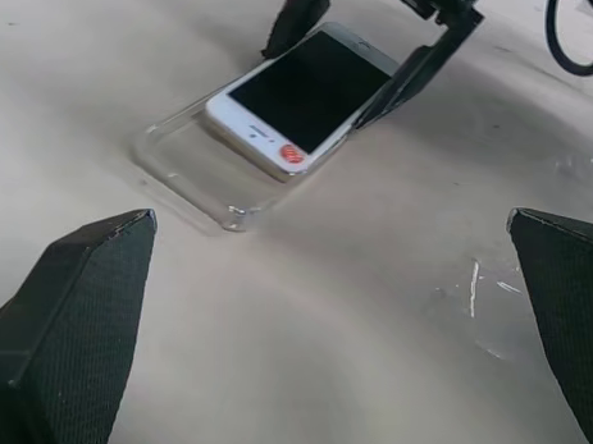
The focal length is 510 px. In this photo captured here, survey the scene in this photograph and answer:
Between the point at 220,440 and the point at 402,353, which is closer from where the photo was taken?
the point at 220,440

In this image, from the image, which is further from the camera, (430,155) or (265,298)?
(430,155)

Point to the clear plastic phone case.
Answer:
[185,164]

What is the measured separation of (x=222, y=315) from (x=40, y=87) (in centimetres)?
13.7

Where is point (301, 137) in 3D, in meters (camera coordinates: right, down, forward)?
(0.002, -0.040, 0.239)

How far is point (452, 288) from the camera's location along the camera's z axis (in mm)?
208

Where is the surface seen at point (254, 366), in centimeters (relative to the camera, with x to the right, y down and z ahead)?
(-1.3, 4.4, 15.7)

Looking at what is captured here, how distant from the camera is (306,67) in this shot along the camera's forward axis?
27.8 cm

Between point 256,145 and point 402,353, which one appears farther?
point 256,145

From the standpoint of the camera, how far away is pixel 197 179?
0.686 feet

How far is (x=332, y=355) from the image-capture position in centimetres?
16.8

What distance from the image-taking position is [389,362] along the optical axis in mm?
173

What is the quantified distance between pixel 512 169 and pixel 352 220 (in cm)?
12.2

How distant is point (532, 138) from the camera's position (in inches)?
12.61

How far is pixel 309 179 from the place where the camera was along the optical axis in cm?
23.1

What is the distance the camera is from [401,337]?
0.599 feet

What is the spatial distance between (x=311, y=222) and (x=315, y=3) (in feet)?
0.460

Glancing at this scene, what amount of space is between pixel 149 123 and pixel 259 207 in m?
0.066
